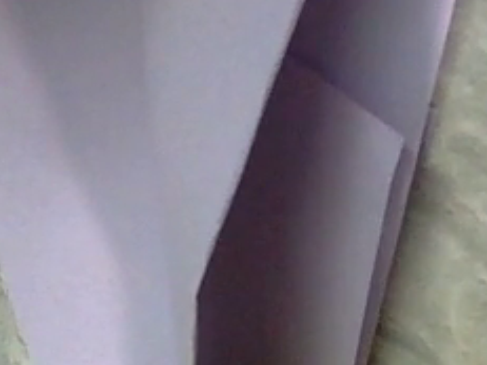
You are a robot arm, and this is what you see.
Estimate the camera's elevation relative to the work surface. The camera is at 64 mm.
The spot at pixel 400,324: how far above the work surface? Its height is 0 mm.
